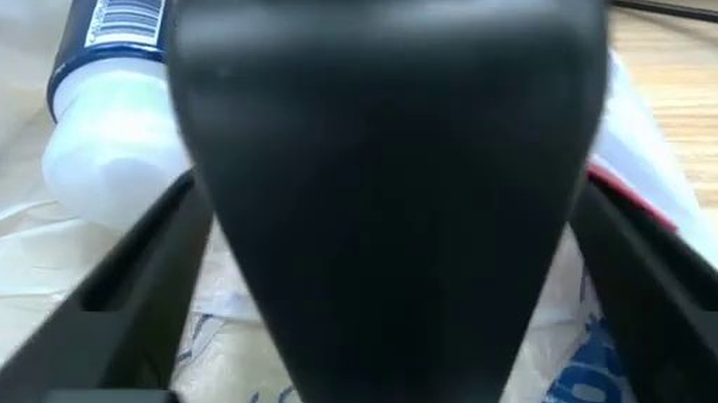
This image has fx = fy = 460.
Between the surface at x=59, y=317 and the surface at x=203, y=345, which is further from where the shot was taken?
Farther: the surface at x=203, y=345

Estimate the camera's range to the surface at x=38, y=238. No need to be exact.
It's 0.15 meters away.

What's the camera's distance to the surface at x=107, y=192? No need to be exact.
Depth: 0.13 meters.

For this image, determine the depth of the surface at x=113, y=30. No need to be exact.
Roughly 0.14 meters from the viewpoint.

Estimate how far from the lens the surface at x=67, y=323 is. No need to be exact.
Approximately 0.08 meters.

